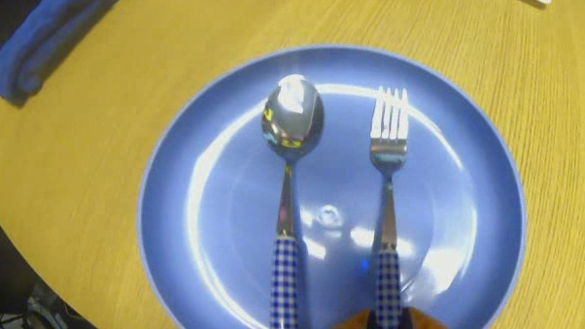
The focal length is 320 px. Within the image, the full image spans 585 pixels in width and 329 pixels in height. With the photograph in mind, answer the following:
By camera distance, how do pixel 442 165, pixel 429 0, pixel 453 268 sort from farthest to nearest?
pixel 429 0 > pixel 442 165 > pixel 453 268

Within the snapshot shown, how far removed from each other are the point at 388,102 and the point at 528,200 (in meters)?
0.116

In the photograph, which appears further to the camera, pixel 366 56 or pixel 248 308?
pixel 366 56

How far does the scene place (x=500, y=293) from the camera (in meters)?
0.114

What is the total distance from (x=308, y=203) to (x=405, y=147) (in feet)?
0.220

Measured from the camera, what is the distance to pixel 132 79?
0.769ft

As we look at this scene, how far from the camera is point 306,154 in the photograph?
18.1 centimetres

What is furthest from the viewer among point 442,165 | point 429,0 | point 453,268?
point 429,0

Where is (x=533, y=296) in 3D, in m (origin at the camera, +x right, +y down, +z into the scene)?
(0.139, 0.092, 0.134)

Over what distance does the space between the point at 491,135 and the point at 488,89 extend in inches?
2.58

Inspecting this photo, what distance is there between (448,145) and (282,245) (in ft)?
0.378

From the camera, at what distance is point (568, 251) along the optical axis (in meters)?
0.140

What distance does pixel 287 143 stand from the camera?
0.584ft

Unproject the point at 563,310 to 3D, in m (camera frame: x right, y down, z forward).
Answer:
(0.162, 0.106, 0.125)

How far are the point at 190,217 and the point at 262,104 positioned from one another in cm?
8.5

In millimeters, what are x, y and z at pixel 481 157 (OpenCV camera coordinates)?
(107, -6, 159)

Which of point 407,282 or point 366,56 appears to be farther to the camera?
point 366,56

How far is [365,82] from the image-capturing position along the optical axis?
19.2cm

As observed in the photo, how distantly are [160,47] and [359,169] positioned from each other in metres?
0.210

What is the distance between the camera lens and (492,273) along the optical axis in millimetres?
126

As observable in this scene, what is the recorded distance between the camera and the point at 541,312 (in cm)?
12.8

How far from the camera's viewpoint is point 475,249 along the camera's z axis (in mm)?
141
